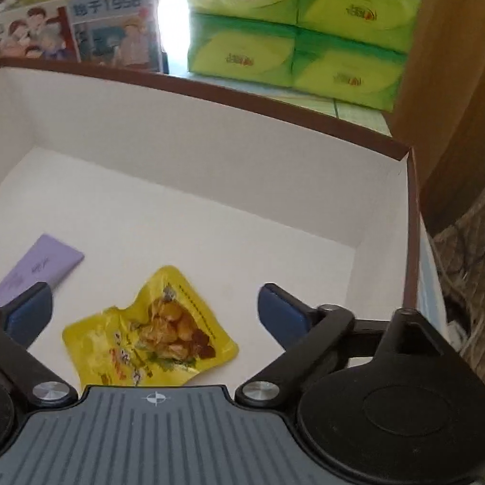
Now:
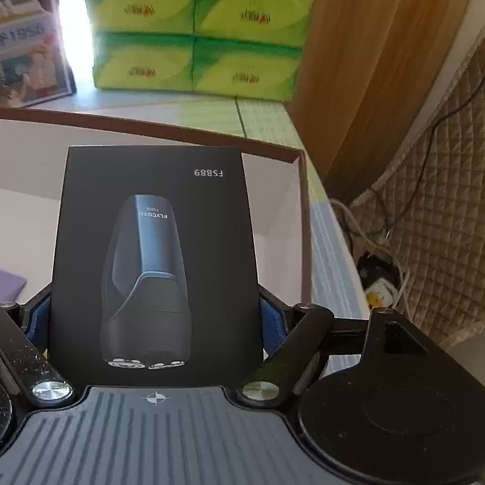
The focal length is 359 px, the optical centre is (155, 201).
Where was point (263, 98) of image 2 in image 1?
[363, 104]
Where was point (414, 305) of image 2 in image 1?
[479, 356]
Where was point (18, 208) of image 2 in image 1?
[90, 180]
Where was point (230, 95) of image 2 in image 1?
[329, 97]
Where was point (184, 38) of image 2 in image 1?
[287, 28]
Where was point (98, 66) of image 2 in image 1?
[193, 49]
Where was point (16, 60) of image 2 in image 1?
[109, 30]
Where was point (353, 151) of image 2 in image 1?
[442, 182]
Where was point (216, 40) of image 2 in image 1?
[319, 34]
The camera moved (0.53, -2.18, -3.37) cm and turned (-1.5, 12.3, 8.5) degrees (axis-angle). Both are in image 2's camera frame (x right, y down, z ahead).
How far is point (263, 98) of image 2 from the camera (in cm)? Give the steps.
Same point in image 1: (363, 104)
Lens distortion: too large to triangulate
Depth by eye ~ 43.7 cm
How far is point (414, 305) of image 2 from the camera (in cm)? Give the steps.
Same point in image 1: (479, 356)
Lens distortion: too large to triangulate
Depth by eye ~ 60.5 cm
